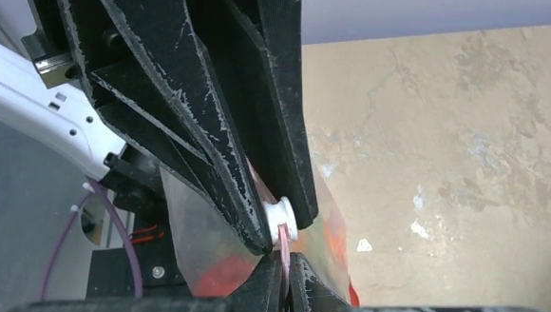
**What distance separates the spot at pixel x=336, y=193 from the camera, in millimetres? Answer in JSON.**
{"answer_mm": 521}

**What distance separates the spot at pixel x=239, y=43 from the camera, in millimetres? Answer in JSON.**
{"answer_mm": 121}

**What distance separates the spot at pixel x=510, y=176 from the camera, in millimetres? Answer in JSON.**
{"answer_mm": 517}

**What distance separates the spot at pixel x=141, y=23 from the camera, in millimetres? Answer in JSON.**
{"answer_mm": 95}

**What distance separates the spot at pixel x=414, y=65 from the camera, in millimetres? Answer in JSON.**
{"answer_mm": 624}

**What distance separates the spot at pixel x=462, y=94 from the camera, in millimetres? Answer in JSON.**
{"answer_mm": 590}

